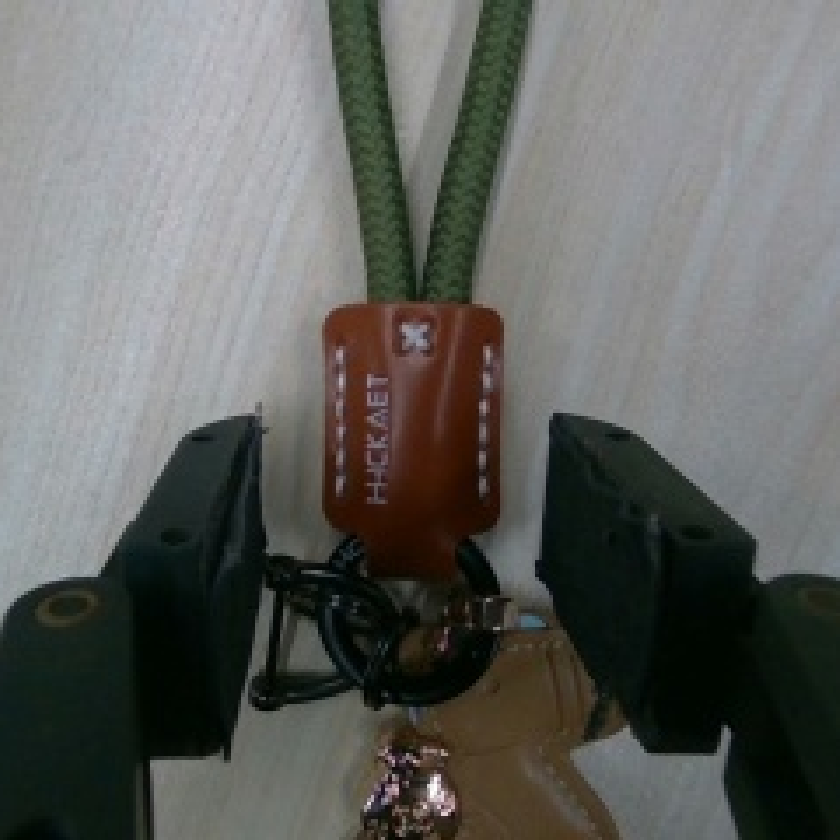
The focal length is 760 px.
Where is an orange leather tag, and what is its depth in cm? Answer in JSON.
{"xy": [411, 488], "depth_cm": 10.2}
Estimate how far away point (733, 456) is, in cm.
11.4
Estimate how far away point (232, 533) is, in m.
0.08
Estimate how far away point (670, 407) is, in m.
0.11
